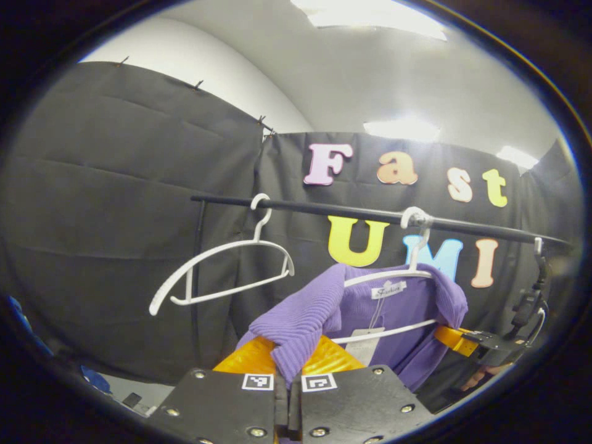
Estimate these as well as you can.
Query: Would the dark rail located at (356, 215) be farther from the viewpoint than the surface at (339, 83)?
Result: No
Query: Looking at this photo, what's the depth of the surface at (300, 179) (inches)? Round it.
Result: 48in
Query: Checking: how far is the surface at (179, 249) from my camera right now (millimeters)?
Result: 839mm
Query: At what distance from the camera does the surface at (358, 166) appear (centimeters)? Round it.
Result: 115cm
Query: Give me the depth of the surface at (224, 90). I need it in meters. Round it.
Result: 1.31m
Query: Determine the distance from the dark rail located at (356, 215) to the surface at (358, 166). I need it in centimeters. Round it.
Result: 99cm
